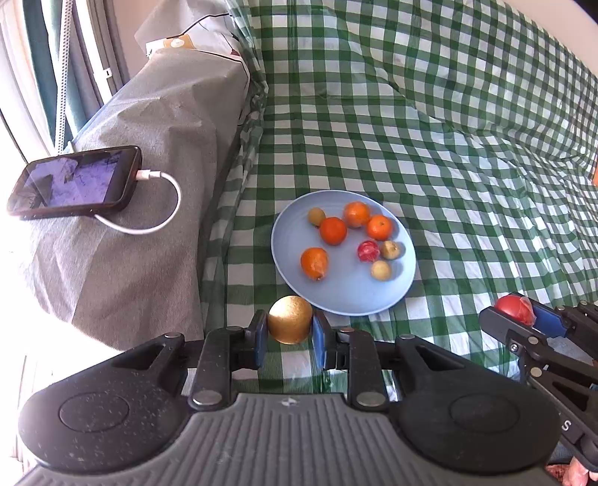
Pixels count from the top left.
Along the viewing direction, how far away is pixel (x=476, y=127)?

57.7 cm

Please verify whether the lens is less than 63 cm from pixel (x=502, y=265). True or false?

true

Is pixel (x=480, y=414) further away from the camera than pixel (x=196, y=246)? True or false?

false

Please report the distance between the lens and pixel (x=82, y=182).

19.1 cm

